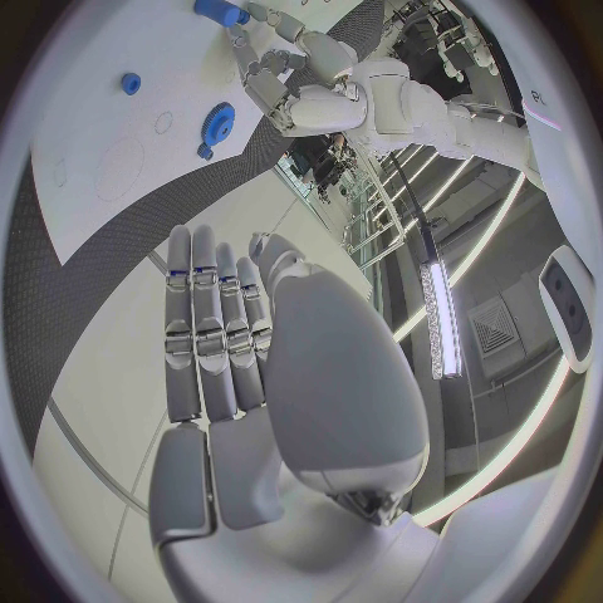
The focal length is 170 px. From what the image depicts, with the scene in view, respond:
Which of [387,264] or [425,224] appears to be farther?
[387,264]

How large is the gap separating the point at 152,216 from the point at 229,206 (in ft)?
2.412

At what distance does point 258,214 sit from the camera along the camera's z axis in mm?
950

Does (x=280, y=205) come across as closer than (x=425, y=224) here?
No

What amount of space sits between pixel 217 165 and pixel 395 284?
93.08 inches

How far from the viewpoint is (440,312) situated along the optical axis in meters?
0.481

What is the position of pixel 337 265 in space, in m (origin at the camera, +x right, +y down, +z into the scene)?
(0.294, -0.197, 1.168)

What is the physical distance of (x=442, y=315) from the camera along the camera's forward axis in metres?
0.472

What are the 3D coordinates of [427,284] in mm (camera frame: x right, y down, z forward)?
(506, -49, 531)

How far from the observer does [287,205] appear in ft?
3.389

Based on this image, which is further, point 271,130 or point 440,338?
point 440,338

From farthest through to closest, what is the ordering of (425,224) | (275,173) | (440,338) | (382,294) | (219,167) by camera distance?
(382,294), (275,173), (425,224), (440,338), (219,167)

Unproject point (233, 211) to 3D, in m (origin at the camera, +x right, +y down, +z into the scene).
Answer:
(-0.358, -0.406, 0.877)

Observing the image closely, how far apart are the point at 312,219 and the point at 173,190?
3.201 ft

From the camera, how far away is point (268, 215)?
3.206 feet

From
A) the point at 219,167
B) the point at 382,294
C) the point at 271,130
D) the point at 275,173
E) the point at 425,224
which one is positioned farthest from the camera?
the point at 382,294

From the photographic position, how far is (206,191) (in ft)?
1.125

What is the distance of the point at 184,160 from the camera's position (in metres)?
0.193

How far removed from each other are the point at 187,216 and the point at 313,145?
5.508ft

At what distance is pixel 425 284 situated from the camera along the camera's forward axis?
1.743ft

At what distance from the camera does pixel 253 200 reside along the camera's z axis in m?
0.934

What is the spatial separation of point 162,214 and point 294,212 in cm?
91.0

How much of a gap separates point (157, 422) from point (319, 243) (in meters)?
1.487
